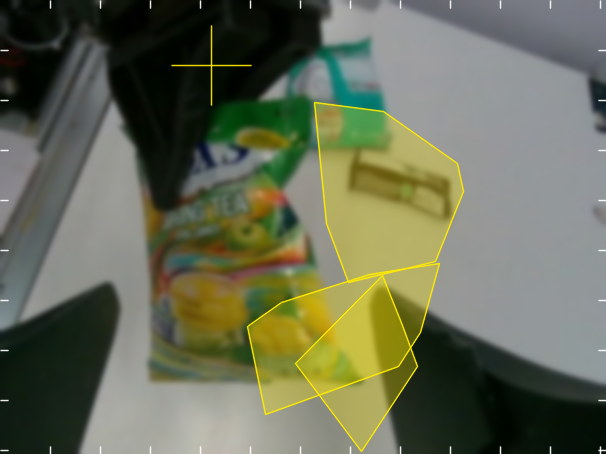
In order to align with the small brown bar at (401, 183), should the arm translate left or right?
right

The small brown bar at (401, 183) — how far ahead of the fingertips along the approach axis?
31.2 centimetres

